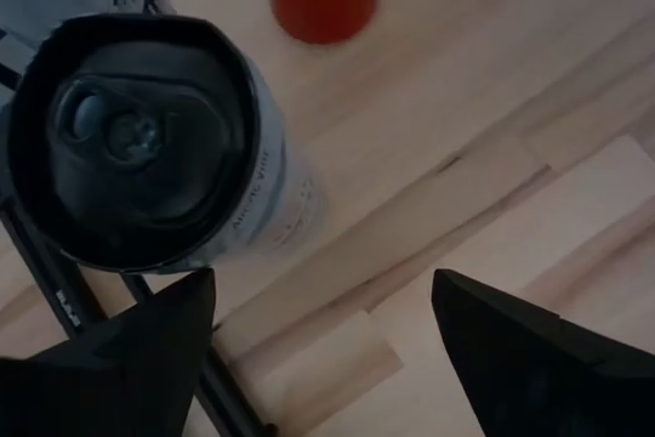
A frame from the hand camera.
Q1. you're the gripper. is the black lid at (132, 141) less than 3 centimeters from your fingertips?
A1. no

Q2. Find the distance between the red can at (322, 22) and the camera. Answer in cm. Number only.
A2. 20.6

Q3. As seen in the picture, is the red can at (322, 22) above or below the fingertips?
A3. above

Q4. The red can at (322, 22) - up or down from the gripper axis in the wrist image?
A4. up

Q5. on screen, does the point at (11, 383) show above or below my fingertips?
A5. below

